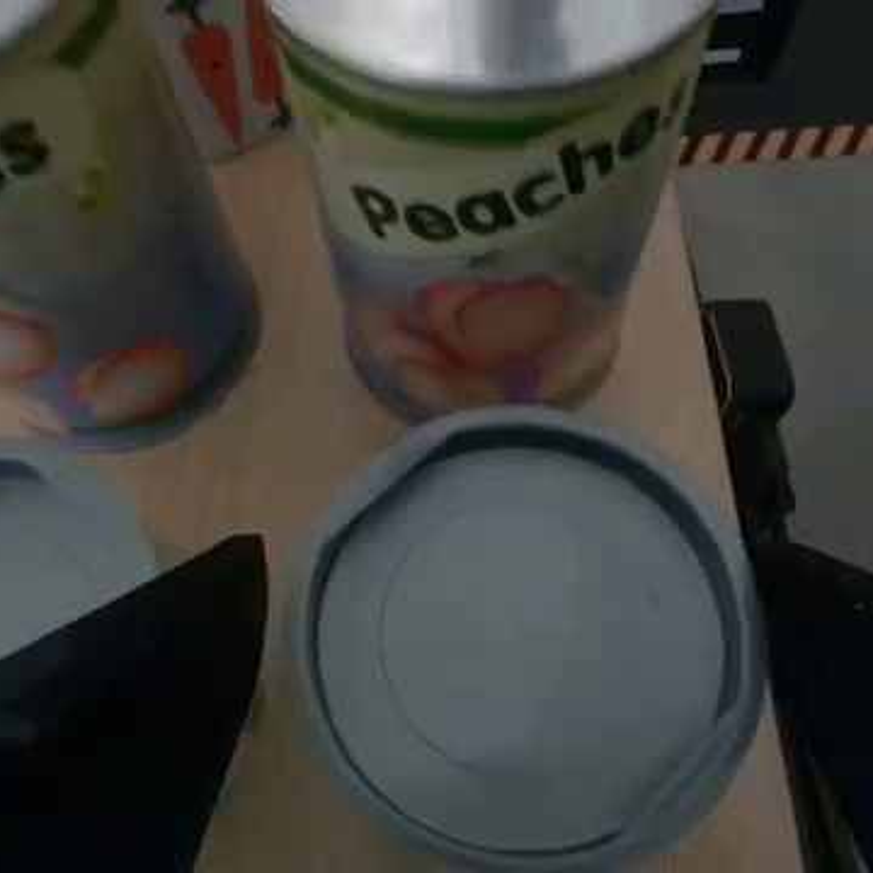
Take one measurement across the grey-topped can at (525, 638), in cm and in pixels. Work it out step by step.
Actual size ≈ 6.1 cm
Endpoints: (292, 638), (760, 638)
Size in pixels = 760 − 292 = 468 px
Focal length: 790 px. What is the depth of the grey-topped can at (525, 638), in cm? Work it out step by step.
Depth = focal length × actual size / size in pixels = 790 × 6.1 / 468 = 10.3 cm
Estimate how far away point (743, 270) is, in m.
1.364
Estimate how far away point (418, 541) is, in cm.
11.0
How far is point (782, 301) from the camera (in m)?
1.334
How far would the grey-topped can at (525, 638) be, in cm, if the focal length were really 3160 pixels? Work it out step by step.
Depth = focal length × actual size / size in pixels = 3160 × 6.1 / 468 = 41.2 cm
